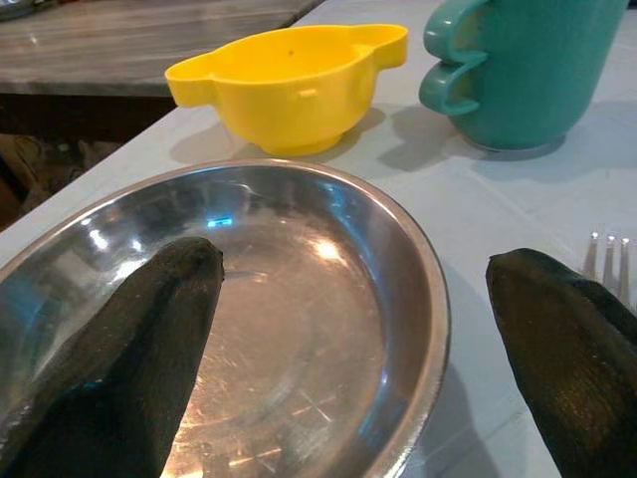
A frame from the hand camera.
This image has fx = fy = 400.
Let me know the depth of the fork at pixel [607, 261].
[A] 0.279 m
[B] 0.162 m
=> B
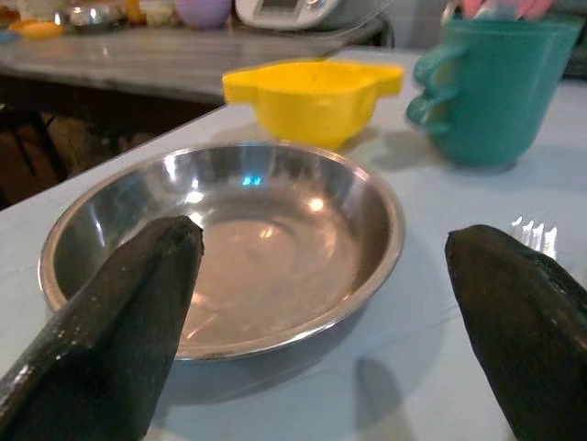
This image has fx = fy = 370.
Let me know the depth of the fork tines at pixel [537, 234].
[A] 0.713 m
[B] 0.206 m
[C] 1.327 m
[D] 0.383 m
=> B
